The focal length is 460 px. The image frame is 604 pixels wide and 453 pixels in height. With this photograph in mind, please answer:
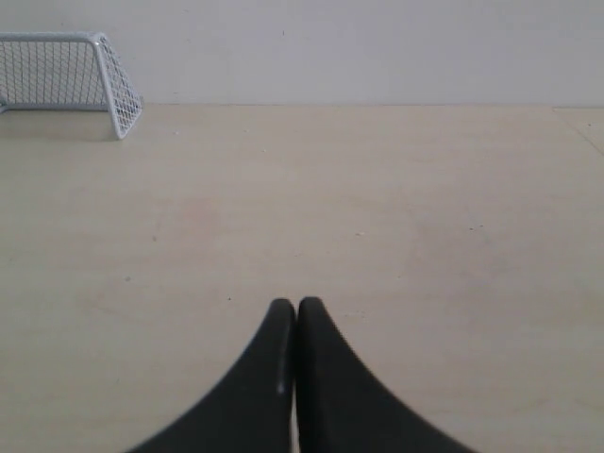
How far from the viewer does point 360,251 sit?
413 mm

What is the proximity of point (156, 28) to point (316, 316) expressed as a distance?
1.937 feet

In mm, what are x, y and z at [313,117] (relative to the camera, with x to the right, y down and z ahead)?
(18, -126, 649)

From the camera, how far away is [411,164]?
54.2 cm

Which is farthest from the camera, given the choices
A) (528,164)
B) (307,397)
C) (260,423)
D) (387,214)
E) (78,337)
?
(528,164)

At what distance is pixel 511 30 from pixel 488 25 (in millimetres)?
32

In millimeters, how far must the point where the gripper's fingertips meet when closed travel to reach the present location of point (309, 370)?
34

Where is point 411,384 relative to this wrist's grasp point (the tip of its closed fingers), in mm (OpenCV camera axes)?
(73, 83, 185)

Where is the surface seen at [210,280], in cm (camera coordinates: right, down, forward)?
(-7.4, 6.0, 38.1)

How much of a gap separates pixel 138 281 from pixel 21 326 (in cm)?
8.5

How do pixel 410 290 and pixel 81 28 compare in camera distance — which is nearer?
pixel 410 290

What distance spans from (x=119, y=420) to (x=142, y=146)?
36.3 centimetres

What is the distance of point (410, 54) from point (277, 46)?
0.575 feet

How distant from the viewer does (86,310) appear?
0.356 meters

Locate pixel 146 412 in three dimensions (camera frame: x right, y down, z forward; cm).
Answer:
(-9.4, 12.6, 28.8)

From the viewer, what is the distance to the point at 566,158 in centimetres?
55.4

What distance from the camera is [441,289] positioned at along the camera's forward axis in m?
0.376

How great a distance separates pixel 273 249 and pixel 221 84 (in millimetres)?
329

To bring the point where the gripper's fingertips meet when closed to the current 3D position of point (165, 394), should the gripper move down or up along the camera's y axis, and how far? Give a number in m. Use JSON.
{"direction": "down", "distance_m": 0.087}

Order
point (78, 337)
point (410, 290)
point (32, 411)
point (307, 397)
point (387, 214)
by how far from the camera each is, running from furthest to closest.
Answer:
point (387, 214), point (410, 290), point (78, 337), point (32, 411), point (307, 397)

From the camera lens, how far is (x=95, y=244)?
0.418 m

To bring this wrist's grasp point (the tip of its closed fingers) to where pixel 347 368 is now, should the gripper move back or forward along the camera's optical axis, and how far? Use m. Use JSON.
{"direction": "back", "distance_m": 0.037}

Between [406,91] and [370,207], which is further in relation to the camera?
[406,91]

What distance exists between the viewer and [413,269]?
39.5 centimetres

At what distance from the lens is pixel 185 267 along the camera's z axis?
394 mm

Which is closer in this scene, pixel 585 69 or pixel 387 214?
pixel 387 214

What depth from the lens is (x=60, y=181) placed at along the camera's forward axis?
504 mm
